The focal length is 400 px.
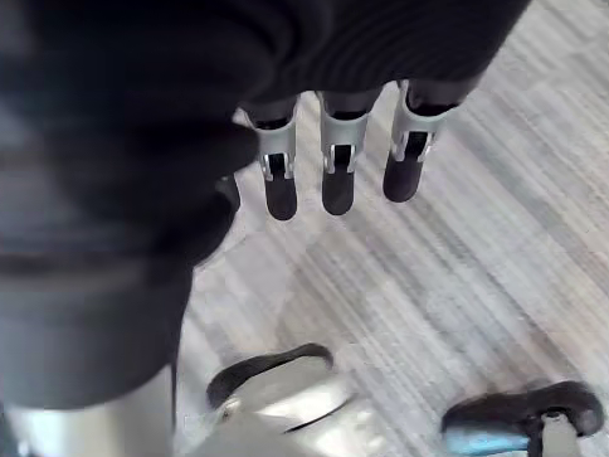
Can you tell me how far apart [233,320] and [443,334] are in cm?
28.5

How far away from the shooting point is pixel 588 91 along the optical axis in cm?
62.7

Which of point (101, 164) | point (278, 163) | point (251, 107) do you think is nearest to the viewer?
point (101, 164)

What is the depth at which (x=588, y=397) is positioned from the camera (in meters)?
0.504

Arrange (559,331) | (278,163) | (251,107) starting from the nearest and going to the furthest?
(251,107) < (278,163) < (559,331)

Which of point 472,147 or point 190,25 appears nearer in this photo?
point 190,25

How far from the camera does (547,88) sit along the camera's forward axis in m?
0.628

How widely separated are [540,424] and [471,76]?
1.603 feet

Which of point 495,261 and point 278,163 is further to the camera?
point 495,261

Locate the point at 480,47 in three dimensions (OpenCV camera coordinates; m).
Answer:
(0.035, -0.037, 0.087)

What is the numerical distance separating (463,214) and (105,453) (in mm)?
576

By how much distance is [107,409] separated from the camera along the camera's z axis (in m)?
0.067

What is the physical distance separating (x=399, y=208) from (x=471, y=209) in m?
0.097

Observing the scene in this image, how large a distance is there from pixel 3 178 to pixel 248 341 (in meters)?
0.520

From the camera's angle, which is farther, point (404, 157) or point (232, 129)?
point (404, 157)

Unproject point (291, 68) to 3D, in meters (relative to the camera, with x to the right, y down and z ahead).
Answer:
(-0.003, -0.030, 0.077)

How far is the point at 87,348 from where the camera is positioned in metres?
0.060

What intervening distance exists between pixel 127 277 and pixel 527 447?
53.3 centimetres

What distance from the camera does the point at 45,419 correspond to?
0.065m

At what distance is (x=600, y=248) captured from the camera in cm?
57.4

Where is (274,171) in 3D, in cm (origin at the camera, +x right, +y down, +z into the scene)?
(-1.2, -2.3, 16.0)

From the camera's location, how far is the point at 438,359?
0.539 meters

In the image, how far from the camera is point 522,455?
0.518 meters
